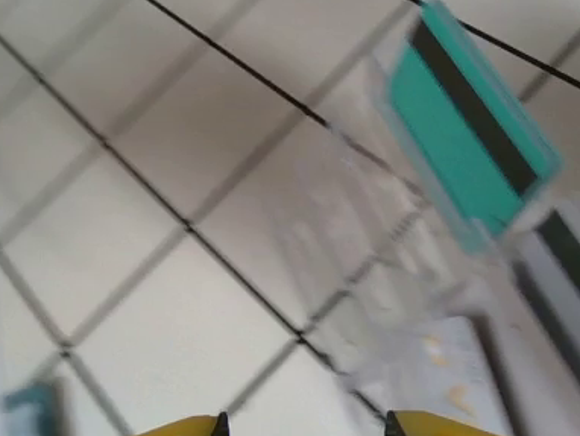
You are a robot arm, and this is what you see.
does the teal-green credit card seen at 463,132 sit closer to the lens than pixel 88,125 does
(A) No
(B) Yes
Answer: B
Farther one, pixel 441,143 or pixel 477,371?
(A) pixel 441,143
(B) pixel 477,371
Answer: A
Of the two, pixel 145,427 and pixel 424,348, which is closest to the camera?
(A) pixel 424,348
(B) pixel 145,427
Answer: A
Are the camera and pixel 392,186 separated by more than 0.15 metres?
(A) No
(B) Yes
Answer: B
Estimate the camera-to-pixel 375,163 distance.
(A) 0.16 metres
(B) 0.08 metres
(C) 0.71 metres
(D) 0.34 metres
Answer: D
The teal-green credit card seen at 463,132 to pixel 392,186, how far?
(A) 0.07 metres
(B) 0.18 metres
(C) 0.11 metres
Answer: C
